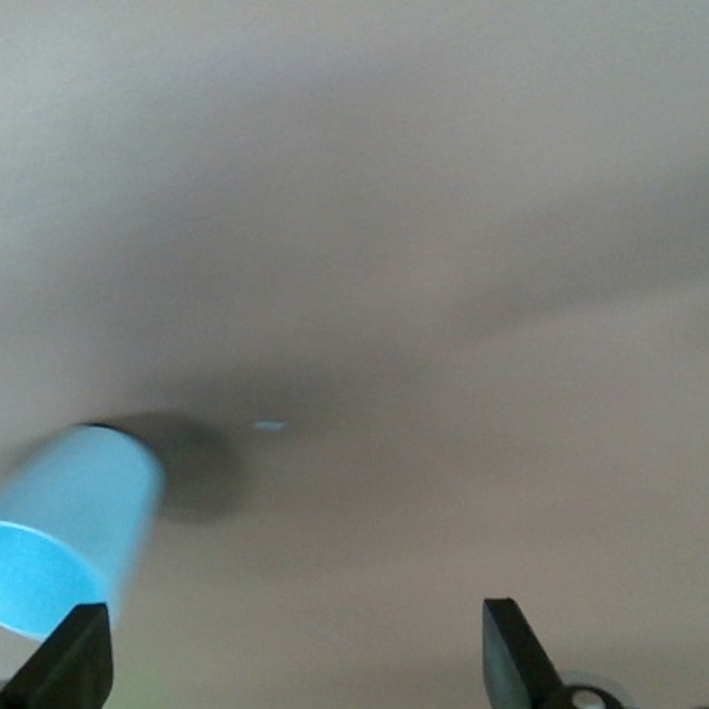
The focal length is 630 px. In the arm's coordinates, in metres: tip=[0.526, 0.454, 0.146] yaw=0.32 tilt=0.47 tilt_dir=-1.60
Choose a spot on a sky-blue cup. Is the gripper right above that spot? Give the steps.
Sky-blue cup: pixel (38, 572)
Where the gripper would land: (368, 345)
Offset right in the picture ≈ -0.147 m
Offset up in the picture ≈ -0.096 m
Picture right, in the arm's axes = (cos(yaw), sin(yaw)) = (cos(0.32), sin(0.32)) = (0.949, 0.315)
Picture up, in the arm's axes = (-sin(yaw), cos(yaw)) = (-0.315, 0.949)
Move = offset right * picture right + offset up * picture up = -0.147 * (0.949, 0.315) + (-0.096) * (-0.315, 0.949) = (-0.109, -0.137) m
Target = tip + move = (0.526, 0.454) + (-0.109, -0.137) = (0.417, 0.317) m
Length of the move = sqrt((-0.109)^2 + (-0.137)^2) = 0.175 m
Lined up (within 0.02 m)? 0.175 >= 0.02, so no
